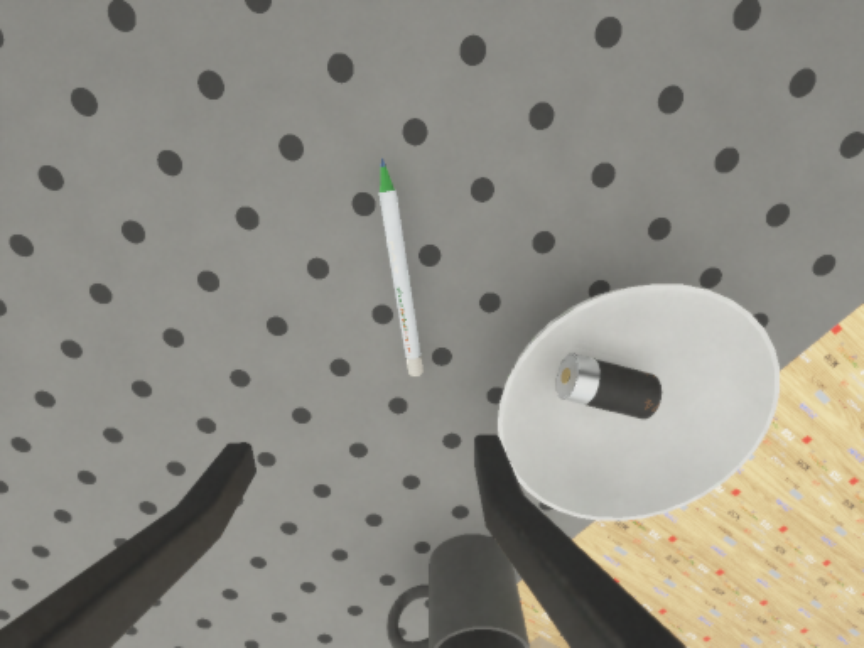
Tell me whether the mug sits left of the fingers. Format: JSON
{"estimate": false}
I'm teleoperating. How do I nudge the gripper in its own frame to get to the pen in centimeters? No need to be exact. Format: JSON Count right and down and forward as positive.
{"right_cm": 0, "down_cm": -1, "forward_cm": 17}
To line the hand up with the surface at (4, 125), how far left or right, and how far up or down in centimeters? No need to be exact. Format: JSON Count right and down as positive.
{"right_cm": -23, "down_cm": -10}
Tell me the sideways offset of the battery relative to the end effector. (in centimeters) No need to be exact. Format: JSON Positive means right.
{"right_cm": 14}
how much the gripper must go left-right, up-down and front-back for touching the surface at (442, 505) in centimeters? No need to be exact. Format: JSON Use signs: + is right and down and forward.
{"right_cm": 3, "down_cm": 20, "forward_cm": 19}
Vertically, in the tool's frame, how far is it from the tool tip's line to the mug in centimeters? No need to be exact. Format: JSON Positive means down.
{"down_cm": 23}
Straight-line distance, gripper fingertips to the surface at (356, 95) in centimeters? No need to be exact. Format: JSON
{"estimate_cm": 21}
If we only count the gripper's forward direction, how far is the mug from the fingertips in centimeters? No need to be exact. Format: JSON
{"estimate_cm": 13}
